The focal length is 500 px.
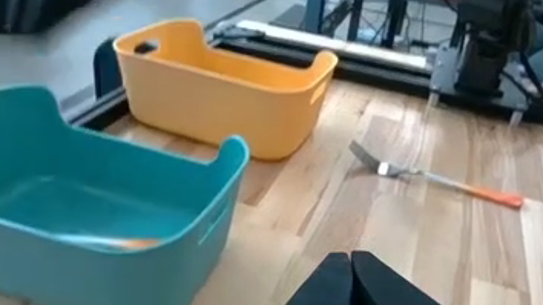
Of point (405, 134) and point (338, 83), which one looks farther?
point (338, 83)

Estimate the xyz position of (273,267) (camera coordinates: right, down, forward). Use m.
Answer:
(0.002, 0.081, 0.347)

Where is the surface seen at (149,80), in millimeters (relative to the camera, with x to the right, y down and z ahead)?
(-113, -66, 480)

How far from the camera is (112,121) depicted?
20.27 inches

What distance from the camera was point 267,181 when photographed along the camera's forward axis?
1.463 feet

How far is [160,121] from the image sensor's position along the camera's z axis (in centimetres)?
50.4

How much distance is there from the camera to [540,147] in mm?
556

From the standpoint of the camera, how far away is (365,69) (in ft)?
2.26

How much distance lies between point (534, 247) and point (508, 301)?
0.262 ft

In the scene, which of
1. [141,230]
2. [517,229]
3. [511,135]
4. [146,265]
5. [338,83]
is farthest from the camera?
[338,83]

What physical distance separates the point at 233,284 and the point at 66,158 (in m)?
0.17

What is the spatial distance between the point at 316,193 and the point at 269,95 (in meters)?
0.09

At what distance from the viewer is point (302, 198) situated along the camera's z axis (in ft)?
1.40

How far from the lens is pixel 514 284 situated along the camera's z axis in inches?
13.79

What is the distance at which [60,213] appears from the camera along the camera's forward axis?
37.8cm

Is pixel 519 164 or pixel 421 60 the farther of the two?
pixel 421 60

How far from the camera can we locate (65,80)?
107.98 inches

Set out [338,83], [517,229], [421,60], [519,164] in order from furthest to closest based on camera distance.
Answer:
1. [421,60]
2. [338,83]
3. [519,164]
4. [517,229]

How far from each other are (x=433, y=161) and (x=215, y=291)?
0.28 m

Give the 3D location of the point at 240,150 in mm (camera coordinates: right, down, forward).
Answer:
(-21, 0, 339)

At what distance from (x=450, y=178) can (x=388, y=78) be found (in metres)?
0.23

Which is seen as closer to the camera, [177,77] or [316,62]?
[177,77]

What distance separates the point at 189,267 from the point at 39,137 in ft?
0.63
